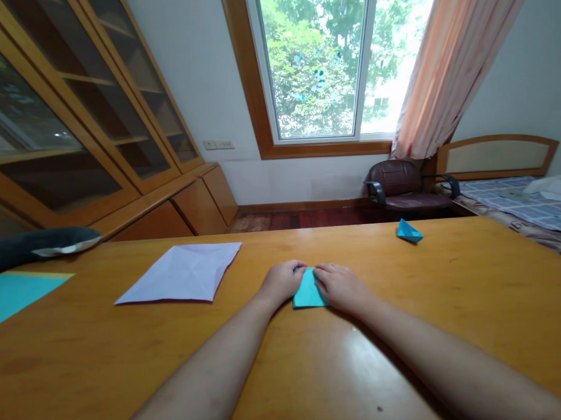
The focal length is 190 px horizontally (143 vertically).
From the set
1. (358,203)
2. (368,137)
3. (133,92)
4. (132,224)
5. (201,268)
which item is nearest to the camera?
(201,268)

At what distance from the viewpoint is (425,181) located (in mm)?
1469

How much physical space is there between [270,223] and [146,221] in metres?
1.063

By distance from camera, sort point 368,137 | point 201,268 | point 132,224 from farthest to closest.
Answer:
point 368,137
point 132,224
point 201,268

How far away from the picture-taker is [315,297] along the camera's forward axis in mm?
371

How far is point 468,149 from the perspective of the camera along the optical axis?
1.347 metres

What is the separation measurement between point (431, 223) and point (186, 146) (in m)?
1.832

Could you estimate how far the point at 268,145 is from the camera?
63.59 inches

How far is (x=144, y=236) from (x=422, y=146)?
6.479 feet

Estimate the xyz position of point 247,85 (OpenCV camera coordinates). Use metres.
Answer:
(-0.214, -1.151, 1.331)

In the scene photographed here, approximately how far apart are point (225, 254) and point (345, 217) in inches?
59.74

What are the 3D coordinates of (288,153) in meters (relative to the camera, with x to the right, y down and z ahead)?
(0.079, -0.685, 1.689)

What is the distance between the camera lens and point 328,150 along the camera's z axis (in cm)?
165.0

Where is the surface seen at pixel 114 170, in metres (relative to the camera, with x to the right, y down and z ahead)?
(-0.731, -0.239, 0.963)

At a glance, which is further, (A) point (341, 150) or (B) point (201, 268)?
(A) point (341, 150)

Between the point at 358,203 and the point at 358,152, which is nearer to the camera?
the point at 358,152

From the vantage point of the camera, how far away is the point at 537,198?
1.000 m

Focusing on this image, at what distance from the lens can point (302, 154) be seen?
170.3 cm

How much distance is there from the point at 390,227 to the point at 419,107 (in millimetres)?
1447

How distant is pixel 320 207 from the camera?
1.926 m

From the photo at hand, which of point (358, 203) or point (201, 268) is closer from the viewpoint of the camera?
point (201, 268)

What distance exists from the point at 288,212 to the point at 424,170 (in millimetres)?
1428

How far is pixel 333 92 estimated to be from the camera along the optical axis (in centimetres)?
485.6
